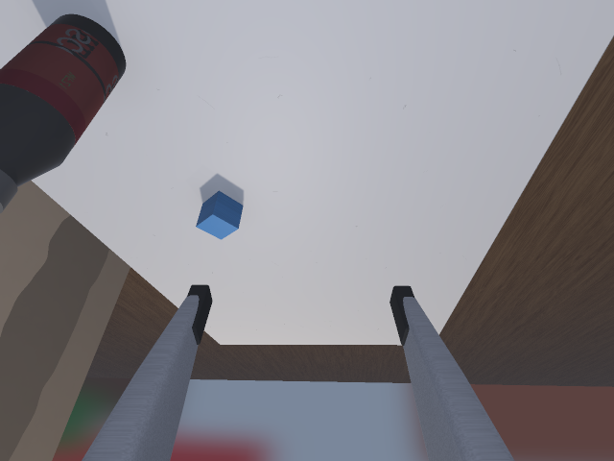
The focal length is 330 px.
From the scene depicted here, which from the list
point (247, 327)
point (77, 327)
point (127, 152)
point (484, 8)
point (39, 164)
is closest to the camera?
point (39, 164)

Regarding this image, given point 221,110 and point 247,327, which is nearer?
point 221,110

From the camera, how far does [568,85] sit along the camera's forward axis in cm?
24.5

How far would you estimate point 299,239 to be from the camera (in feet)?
1.401

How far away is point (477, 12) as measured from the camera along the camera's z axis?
208 millimetres

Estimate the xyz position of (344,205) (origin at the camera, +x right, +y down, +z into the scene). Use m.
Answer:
(0.043, -0.029, 0.367)

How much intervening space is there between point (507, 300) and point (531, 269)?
395 millimetres

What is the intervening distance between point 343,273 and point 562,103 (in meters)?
0.325

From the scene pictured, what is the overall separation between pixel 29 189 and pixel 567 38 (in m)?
0.926

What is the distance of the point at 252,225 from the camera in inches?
15.96

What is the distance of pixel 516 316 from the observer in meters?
2.243

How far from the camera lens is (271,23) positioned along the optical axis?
0.218m

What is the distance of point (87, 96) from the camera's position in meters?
0.203

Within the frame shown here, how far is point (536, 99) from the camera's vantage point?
10.02 inches

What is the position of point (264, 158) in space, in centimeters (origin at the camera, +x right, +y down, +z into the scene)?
(-4.1, -6.9, 31.6)

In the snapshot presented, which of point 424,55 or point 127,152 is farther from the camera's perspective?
point 127,152

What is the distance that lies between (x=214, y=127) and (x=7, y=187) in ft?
0.523
